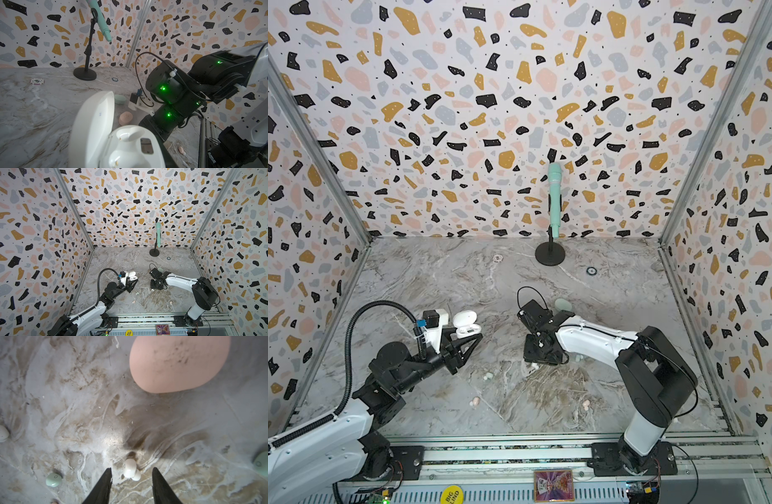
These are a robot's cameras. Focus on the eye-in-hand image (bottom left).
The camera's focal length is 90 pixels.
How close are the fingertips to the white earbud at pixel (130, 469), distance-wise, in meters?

It's 0.016 m.

